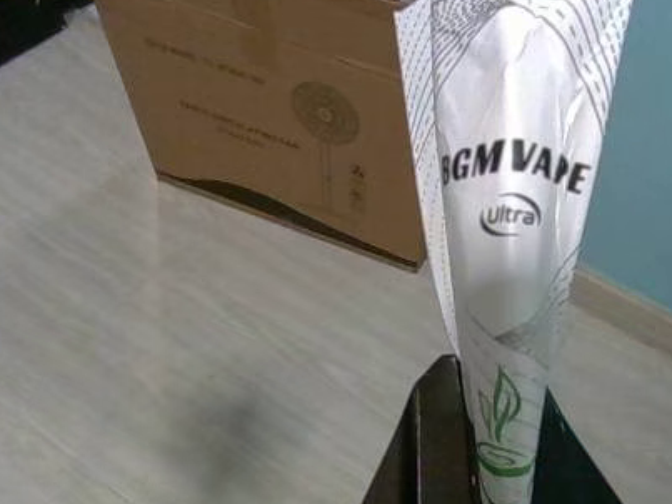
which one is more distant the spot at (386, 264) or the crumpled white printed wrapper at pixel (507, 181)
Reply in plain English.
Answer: Comparing how far the spot at (386, 264) and the crumpled white printed wrapper at pixel (507, 181) are from the camera, the farther is the spot at (386, 264).
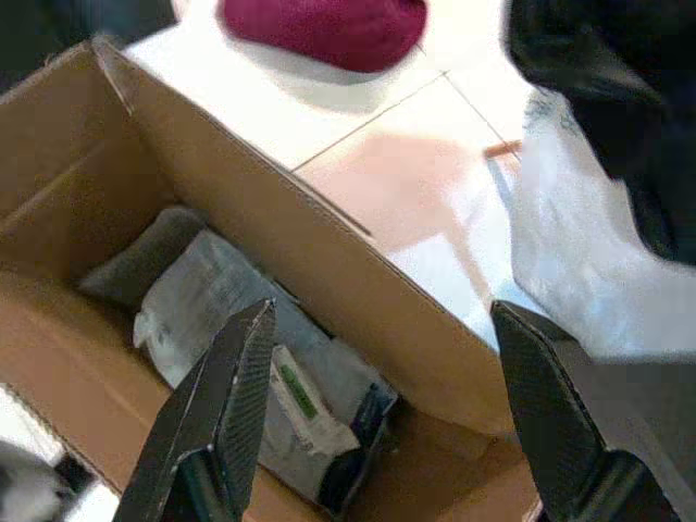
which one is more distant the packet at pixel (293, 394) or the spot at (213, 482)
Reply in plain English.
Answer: Comparing how far the packet at pixel (293, 394) and the spot at (213, 482) are from the camera, the farther is the packet at pixel (293, 394).
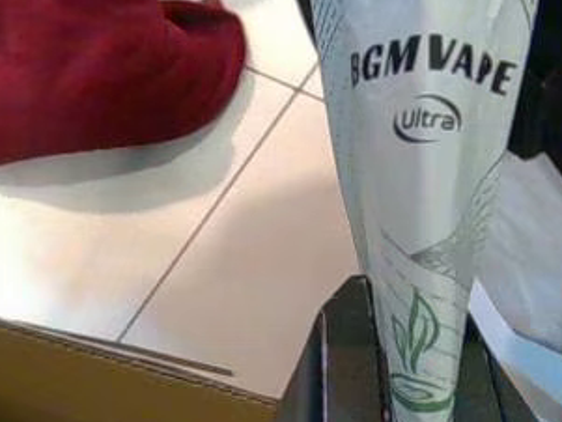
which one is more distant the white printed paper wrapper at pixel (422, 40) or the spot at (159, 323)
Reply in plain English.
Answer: Comparing how far the white printed paper wrapper at pixel (422, 40) and the spot at (159, 323) are from the camera, the farther is the spot at (159, 323).
